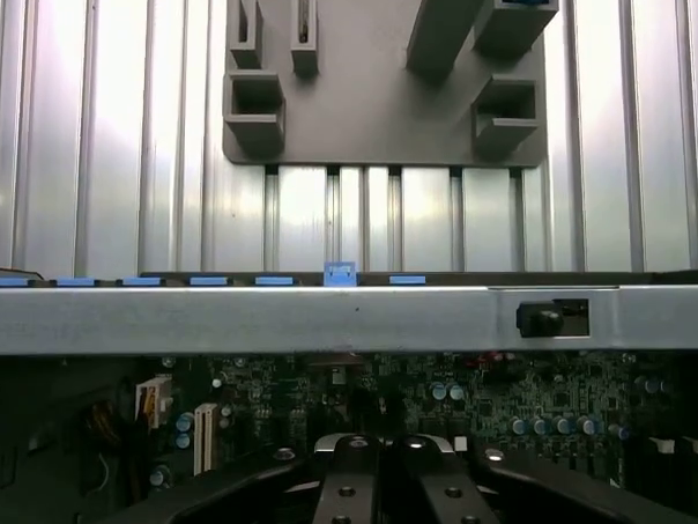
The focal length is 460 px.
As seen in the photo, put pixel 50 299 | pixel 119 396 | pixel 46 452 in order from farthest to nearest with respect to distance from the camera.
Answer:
pixel 119 396
pixel 46 452
pixel 50 299

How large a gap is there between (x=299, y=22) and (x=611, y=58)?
0.694ft

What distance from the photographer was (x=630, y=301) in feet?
0.392

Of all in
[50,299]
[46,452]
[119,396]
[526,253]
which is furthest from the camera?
[526,253]

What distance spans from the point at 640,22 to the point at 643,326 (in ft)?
0.958

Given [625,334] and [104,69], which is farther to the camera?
[104,69]

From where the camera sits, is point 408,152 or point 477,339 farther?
point 408,152

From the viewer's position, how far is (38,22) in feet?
0.979

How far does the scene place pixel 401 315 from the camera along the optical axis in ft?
0.385

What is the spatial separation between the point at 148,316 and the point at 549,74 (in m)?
0.302

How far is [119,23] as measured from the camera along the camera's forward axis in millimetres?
300

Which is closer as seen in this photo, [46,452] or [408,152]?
[46,452]

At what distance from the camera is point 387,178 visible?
0.297m

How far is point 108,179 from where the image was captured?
28.9 cm

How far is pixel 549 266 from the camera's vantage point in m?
0.291

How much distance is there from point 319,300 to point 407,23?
0.252m

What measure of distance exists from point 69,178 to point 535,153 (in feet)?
0.982

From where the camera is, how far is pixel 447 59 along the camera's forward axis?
285 mm

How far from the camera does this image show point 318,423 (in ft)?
0.850

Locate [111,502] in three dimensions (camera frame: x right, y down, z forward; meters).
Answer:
(-0.120, 0.122, 0.225)

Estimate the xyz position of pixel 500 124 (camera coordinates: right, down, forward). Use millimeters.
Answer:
(85, -77, 255)

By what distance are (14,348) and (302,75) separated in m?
0.236

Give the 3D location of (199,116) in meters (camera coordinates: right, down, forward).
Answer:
(-0.097, -0.094, 0.296)
